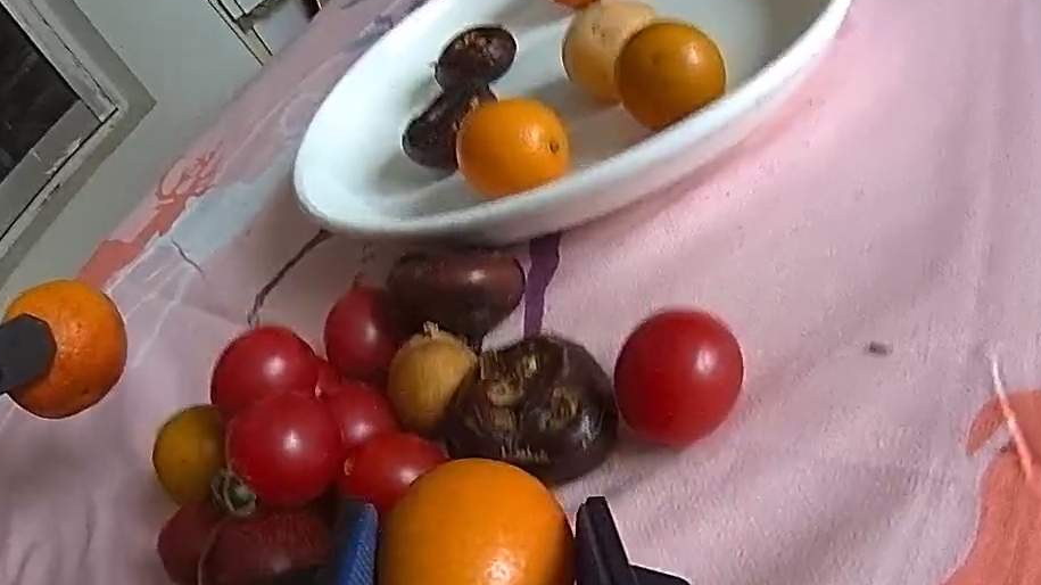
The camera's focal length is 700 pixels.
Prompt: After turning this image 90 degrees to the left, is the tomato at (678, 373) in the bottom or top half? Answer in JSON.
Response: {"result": "top"}

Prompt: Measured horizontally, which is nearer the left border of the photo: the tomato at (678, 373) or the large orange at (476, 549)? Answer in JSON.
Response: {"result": "the large orange"}

